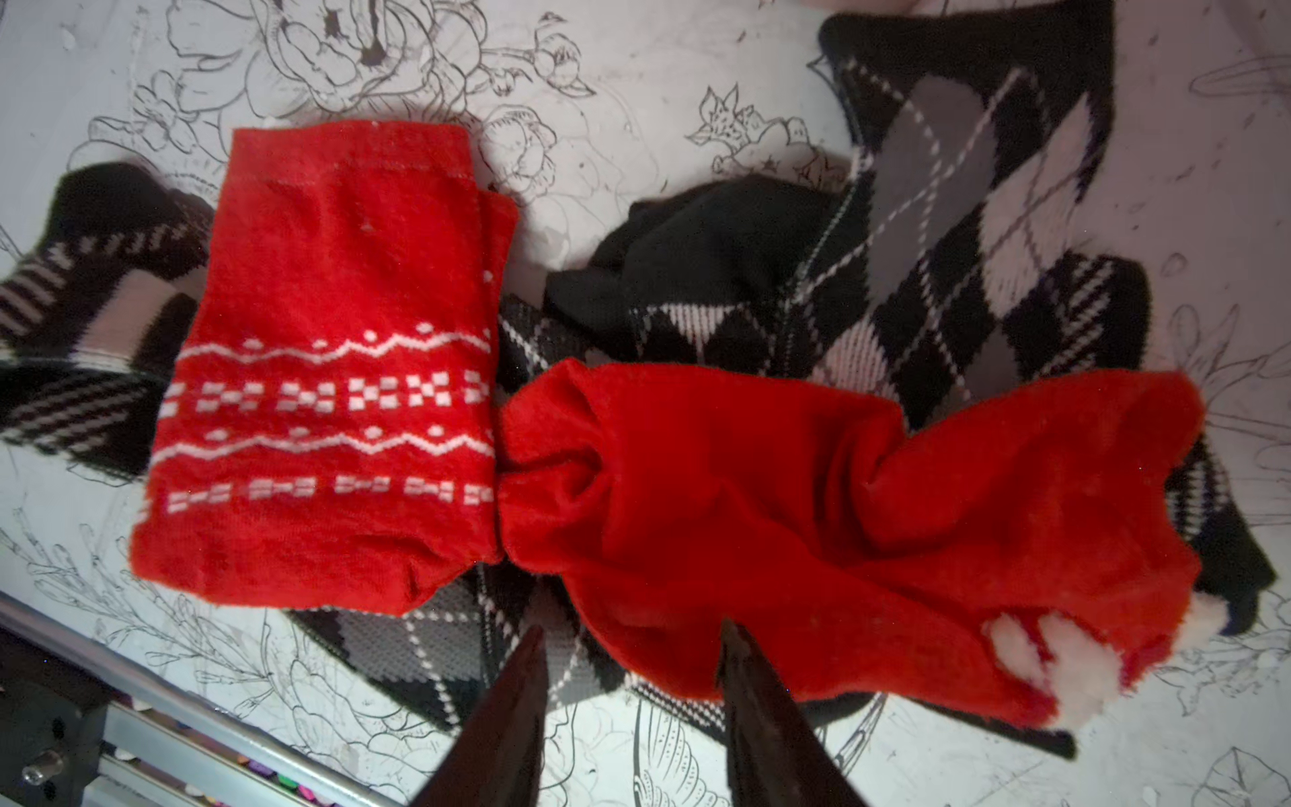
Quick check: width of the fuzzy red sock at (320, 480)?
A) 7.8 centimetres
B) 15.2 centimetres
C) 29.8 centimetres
A) 7.8 centimetres
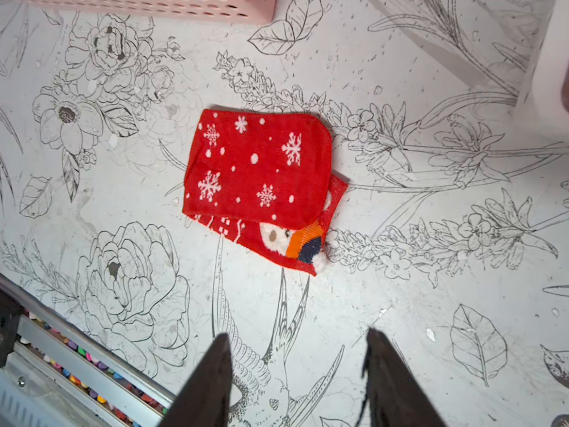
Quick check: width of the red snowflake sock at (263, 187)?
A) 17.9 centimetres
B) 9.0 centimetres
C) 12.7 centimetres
C) 12.7 centimetres
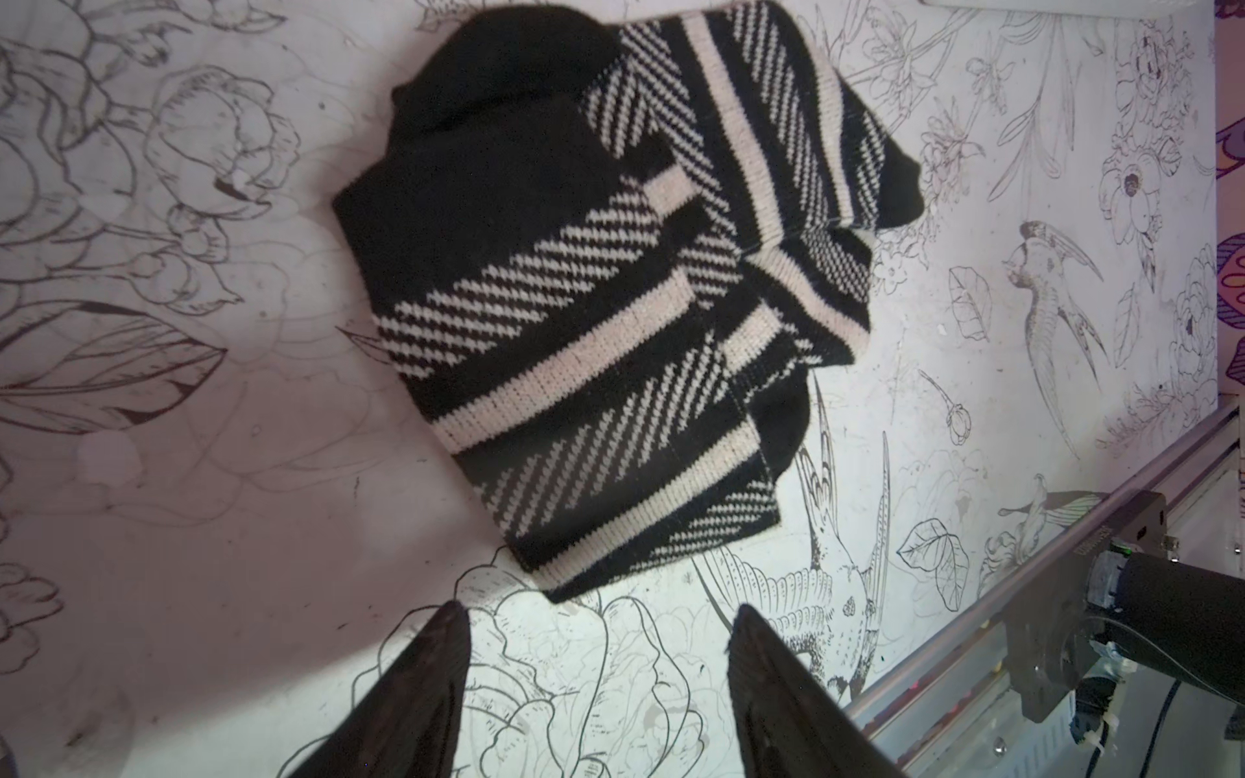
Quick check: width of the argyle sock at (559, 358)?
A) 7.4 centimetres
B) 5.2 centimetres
A) 7.4 centimetres
